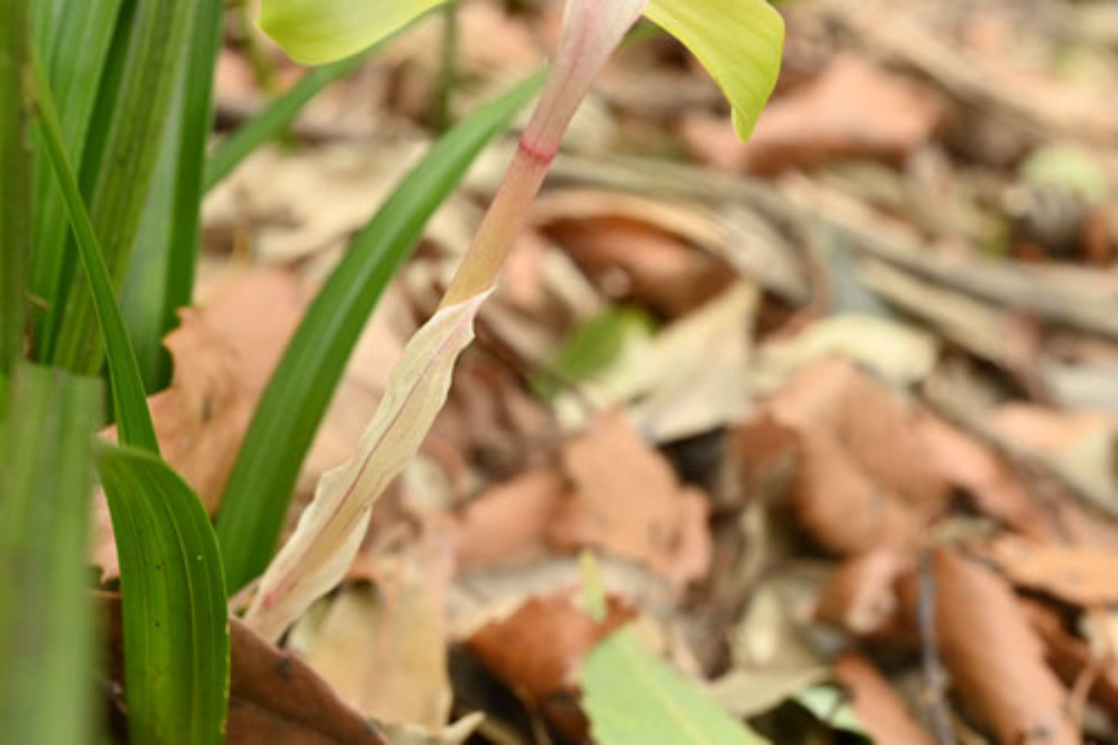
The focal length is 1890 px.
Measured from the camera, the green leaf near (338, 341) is 29.4 cm away.
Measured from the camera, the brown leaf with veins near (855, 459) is 42.6 cm away.
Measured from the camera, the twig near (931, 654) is 35.0 cm away.
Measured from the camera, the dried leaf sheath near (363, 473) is 25.2 cm away.
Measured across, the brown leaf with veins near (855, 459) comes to 3.4 cm.
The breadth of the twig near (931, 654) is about 0.3 cm.
